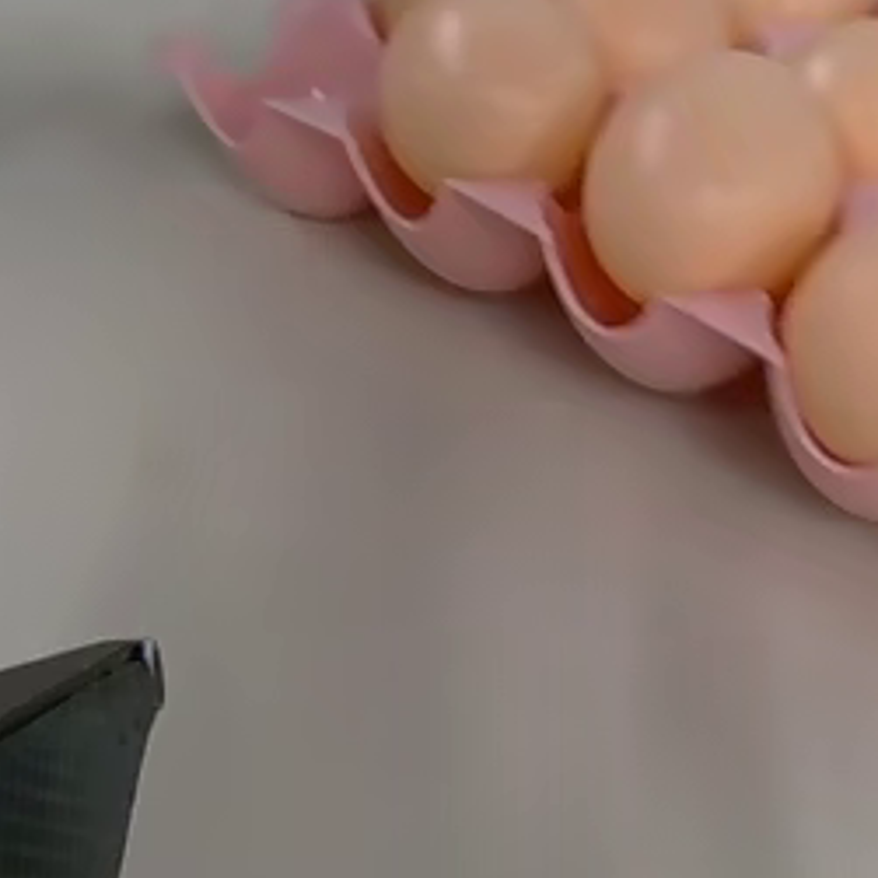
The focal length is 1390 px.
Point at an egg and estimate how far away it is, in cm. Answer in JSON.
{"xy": [715, 166], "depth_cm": 21.5}
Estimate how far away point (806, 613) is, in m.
0.213
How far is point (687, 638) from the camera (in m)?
0.207
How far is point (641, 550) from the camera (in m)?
0.220
